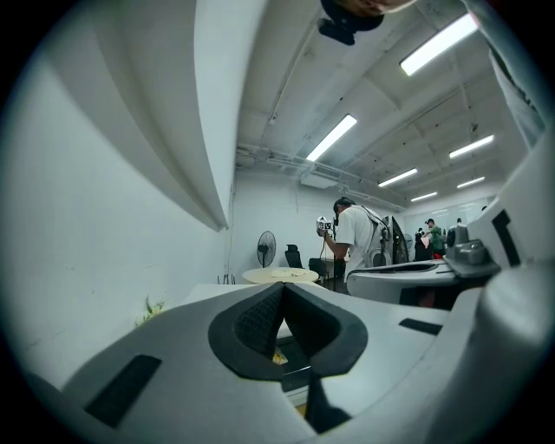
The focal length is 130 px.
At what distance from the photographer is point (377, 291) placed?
0.086m

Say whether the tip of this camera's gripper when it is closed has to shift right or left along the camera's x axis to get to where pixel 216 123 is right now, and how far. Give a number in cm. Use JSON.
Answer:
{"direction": "left", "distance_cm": 27.9}

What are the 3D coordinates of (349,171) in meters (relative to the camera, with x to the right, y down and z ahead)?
(2.038, -1.456, 3.461)

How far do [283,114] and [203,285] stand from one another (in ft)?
7.907

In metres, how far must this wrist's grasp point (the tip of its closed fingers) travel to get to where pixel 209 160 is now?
0.551

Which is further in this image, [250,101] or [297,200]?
[297,200]

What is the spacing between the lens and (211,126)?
1.269ft

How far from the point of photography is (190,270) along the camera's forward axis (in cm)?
75.2

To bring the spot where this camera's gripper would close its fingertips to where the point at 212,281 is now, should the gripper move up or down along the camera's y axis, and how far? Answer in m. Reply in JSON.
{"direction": "down", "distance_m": 0.744}

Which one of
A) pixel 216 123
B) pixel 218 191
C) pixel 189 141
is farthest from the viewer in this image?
pixel 218 191

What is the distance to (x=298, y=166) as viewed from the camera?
122.83 inches

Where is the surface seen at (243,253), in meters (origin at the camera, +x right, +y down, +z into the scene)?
(-0.844, 0.767, 2.913)

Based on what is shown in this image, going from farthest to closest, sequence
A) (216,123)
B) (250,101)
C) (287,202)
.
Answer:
(287,202), (250,101), (216,123)

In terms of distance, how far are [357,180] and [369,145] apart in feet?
3.951

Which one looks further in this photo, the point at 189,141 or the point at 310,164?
the point at 310,164

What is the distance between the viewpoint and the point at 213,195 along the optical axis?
0.854 m

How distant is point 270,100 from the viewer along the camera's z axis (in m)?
1.484

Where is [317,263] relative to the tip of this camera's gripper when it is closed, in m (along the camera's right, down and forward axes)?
(0.861, 0.923, 2.738)

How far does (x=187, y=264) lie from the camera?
0.713 m

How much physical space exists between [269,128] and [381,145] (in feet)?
8.205

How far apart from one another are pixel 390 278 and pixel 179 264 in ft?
2.735

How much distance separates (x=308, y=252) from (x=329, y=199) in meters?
1.720

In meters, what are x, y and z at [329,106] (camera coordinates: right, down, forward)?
(0.786, -1.797, 1.588)

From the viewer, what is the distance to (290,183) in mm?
3512

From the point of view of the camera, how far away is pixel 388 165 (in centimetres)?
293.6

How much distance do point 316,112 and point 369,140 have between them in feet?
4.658
